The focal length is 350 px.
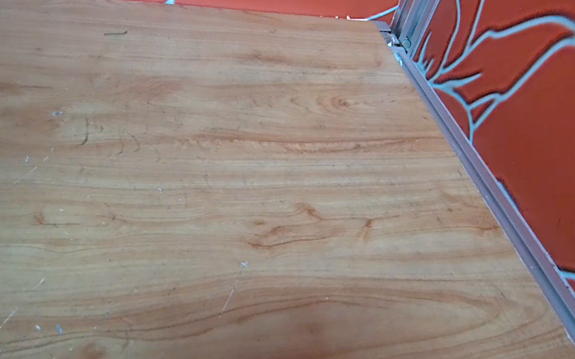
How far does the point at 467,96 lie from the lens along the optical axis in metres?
0.409

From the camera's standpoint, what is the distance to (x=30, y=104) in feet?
0.828

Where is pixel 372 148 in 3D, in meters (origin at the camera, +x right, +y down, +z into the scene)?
(0.069, -0.023, 0.290)

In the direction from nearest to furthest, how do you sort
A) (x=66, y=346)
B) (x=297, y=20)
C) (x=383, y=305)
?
(x=66, y=346) < (x=383, y=305) < (x=297, y=20)

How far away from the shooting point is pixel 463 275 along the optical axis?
22.4 centimetres

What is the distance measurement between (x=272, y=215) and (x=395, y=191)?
9.8 centimetres

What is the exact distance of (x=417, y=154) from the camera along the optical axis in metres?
0.295

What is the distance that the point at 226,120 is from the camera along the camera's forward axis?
279 mm

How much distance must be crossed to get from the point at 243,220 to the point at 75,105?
0.155 meters

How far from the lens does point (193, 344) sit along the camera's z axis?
0.550ft

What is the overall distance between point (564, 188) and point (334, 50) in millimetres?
243

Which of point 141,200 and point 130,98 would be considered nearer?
point 141,200

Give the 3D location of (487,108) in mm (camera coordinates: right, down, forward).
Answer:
(213, -70, 381)

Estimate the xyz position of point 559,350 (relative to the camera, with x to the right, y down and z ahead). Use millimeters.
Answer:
(156, 92, 201)

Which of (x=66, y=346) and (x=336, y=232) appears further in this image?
(x=336, y=232)

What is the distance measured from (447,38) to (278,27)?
210 mm

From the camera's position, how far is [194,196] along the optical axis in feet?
0.741

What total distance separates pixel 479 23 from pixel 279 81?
0.236m

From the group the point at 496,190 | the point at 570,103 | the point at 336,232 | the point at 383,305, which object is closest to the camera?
the point at 383,305

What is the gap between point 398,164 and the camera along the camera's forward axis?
11.13 inches

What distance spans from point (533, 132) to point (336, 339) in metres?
0.279

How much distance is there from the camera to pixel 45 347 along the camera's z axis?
155mm

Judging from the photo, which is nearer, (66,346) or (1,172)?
(66,346)
